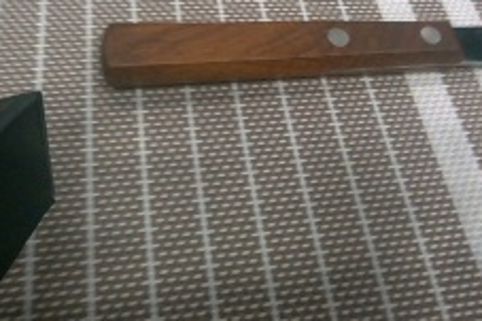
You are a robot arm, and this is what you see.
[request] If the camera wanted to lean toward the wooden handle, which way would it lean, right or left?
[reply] left
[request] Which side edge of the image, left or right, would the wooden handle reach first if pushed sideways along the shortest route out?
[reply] left
